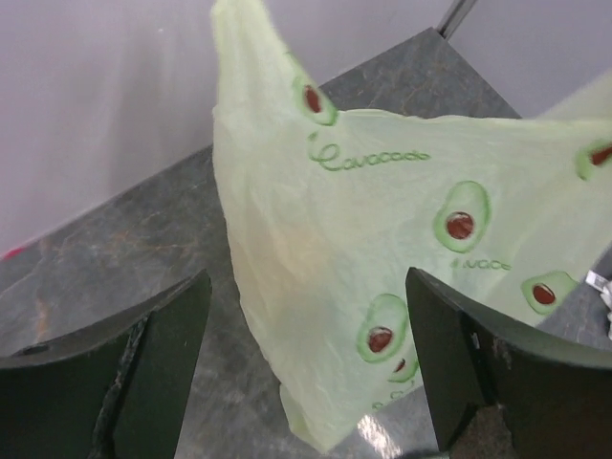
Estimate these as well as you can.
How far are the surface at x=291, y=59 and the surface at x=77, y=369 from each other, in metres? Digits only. 0.22
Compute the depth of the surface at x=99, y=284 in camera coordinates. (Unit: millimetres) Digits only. 400
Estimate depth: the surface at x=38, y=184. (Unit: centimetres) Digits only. 35
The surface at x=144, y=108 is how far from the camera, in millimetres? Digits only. 365
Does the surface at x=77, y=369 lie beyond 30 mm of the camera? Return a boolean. True
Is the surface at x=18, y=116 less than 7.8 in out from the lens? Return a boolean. False
